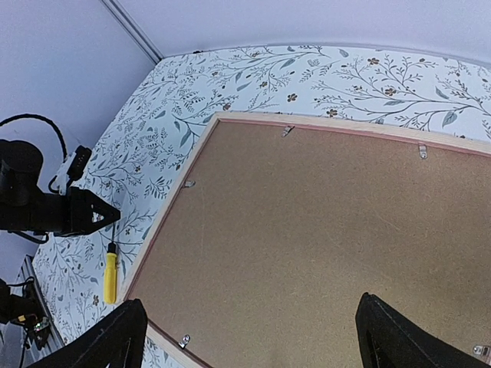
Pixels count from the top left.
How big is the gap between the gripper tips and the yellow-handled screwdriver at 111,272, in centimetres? 34.6 centimetres.
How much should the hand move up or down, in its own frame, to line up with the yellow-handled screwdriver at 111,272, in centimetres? Down by 18.9 centimetres.
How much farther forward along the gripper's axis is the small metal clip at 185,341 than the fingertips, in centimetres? 8.9 centimetres.
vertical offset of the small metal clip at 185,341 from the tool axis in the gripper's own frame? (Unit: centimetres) Down by 18.0 centimetres.
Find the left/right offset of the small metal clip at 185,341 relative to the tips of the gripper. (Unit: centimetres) Left by 7.0 centimetres.
